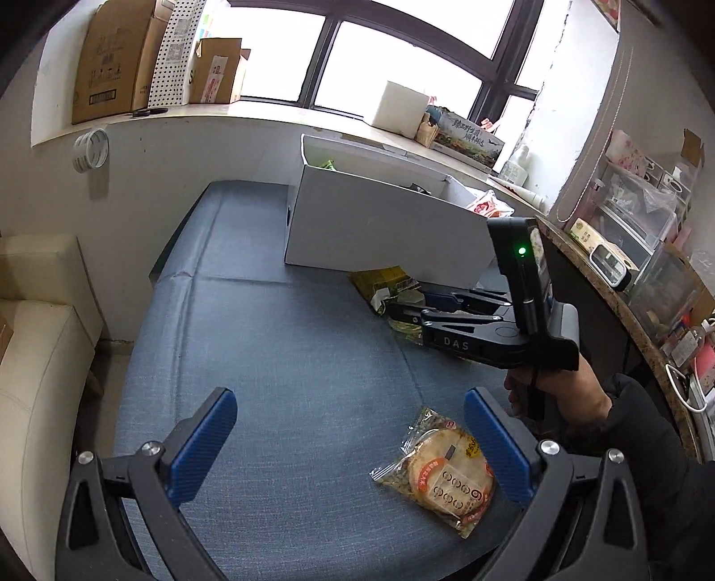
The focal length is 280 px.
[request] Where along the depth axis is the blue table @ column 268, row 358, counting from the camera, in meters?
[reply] Approx. 0.22 m
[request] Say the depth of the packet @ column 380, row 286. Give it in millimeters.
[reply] Approx. 292 mm
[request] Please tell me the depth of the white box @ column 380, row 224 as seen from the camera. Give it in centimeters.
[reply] Approx. 29 cm
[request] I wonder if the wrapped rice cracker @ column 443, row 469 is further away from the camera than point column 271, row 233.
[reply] No
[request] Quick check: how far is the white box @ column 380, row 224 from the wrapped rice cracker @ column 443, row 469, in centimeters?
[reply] Approx. 25 cm
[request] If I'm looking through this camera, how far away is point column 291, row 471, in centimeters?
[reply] Approx. 16 cm
